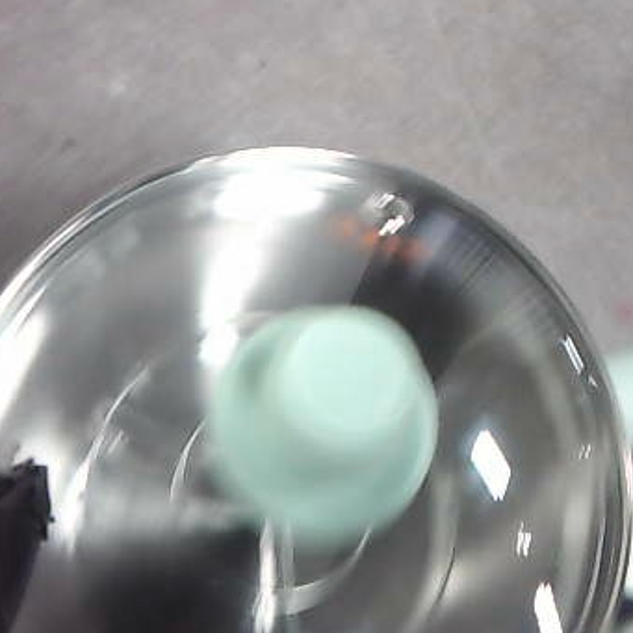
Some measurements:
The breadth of the knob at pixel (x=323, y=420) is about 0.047 m.
Seen from the camera, the knob at pixel (x=323, y=420) lies at a depth of 0.157 m.
